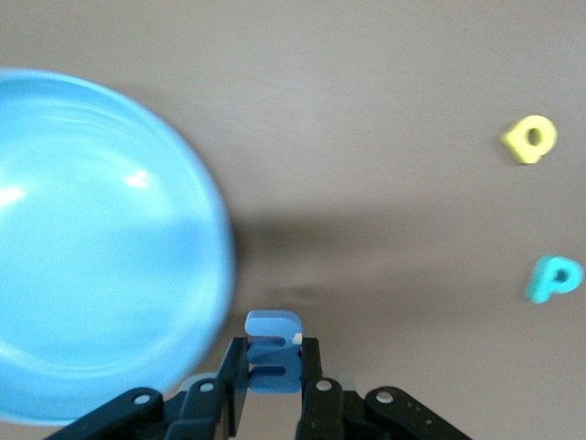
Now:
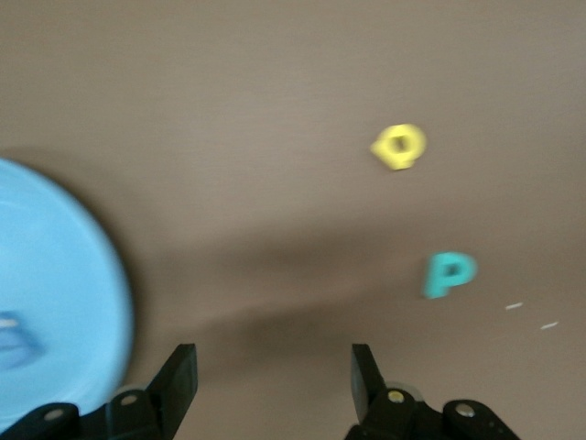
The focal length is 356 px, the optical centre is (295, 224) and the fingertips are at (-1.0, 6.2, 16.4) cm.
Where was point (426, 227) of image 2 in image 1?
[539, 228]
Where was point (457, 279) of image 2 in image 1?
[561, 286]
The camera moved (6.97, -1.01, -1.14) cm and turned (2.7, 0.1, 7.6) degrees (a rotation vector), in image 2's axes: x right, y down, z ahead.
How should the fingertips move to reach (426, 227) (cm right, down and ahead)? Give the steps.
In image 1: (539, 228)
Lens distortion: small
Corrected for the turn = (539, 228) rotated by (-2.7, -0.1, -7.6) degrees = (537, 212)
Parallax in x = 537 - 426 = 111 px
Pixels from centre = 537 - 295 = 242 px
Depth = (focal length * move right - pixels from centre * move ahead) / parallax = (356 * 6.97 - 242 * (-1.14)) / 111 = (2481.32 - (-275.88)) / 111 = 2757.2 / 111 = 24.8 cm
Right of the camera = (x - centre x) * depth / focal length = (426 - 295) * 24.8 / 356 = 9.1 cm
Down from the camera = (y - centre y) * depth / focal length = (227 - 224) * 24.8 / 356 = 0.2 cm
From the fingertips = (right, down, depth) - fingertips = (9.1, 0.2, 24.8) - (-1.0, 6.2, 16.4) = (10.1, -6.0, 8.4) cm
Between the fingers? no
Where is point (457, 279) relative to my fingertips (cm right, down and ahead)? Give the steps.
In image 1: (561, 286)
Lens distortion: small
Corrected for the turn = (561, 286) rotated by (-2.7, -0.1, -7.6) degrees = (569, 267)
Parallax in x = 569 - 457 = 112 px
Pixels from centre = 569 - 295 = 274 px
Depth = (focal length * move right - pixels from centre * move ahead) / parallax = (356 * 6.97 - 274 * (-1.14)) / 112 = (2481.32 - (-312.36)) / 112 = 2793.68 / 112 = 24.9 cm
Right of the camera = (x - centre x) * depth / focal length = (457 - 295) * 24.9 / 356 = 11.3 cm
Down from the camera = (y - centre y) * depth / focal length = (279 - 224) * 24.9 / 356 = 3.8 cm
From the fingertips = (right, down, depth) - fingertips = (11.3, 3.8, 24.9) - (-1.0, 6.2, 16.4) = (12.3, -2.4, 8.5) cm
Between the fingers? no
